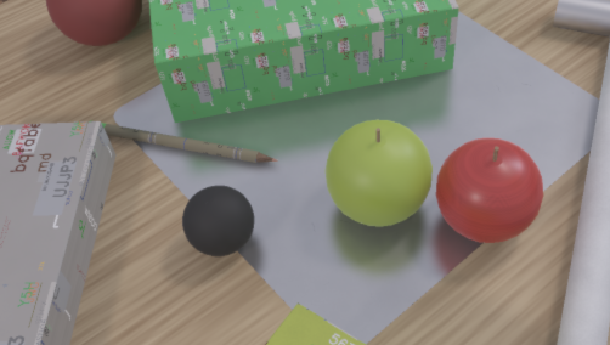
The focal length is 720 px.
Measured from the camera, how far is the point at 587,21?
20.69 inches

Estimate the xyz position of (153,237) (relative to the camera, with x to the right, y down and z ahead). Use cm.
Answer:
(-9.5, 4.1, 46.1)

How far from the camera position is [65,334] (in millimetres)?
414

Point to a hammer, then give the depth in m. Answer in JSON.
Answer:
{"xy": [606, 186], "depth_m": 0.424}

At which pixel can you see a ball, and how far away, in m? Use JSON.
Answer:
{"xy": [218, 220], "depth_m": 0.417}

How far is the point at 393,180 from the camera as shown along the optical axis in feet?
1.336

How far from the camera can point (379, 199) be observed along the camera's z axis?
410 millimetres

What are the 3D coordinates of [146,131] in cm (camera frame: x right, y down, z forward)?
(-10.9, -2.8, 50.7)

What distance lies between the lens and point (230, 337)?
0.414m

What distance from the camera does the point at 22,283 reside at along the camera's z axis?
40.6 centimetres

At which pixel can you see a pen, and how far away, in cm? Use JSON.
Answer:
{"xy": [186, 143], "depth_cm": 49.7}

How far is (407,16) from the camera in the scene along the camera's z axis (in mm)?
482

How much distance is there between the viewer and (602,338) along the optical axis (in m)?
0.369

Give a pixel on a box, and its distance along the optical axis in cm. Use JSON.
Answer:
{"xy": [294, 4], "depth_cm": 49.8}
